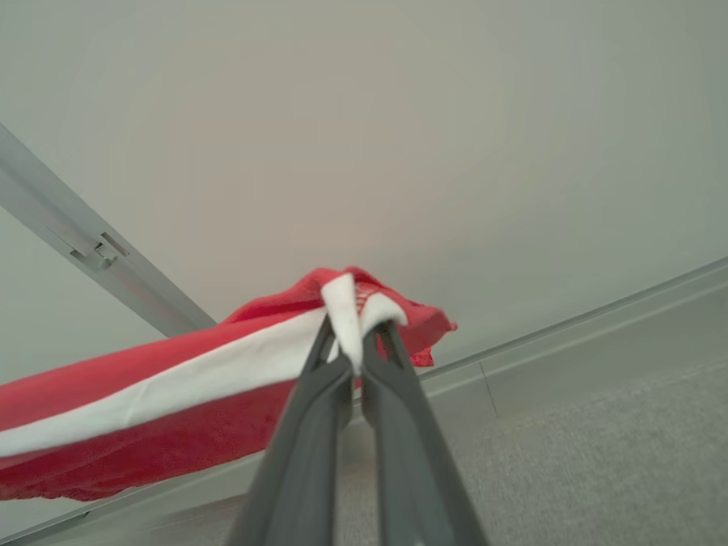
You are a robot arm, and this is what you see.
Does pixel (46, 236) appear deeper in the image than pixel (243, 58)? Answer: Yes
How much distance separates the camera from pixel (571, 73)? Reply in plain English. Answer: Close to 361 millimetres.
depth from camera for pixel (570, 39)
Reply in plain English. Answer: Looks like 345 millimetres.
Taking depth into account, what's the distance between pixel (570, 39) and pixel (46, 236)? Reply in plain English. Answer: Approximately 560 millimetres.
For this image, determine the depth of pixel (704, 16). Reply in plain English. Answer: About 341 millimetres from the camera.
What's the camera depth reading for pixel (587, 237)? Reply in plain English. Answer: Depth: 470 millimetres.
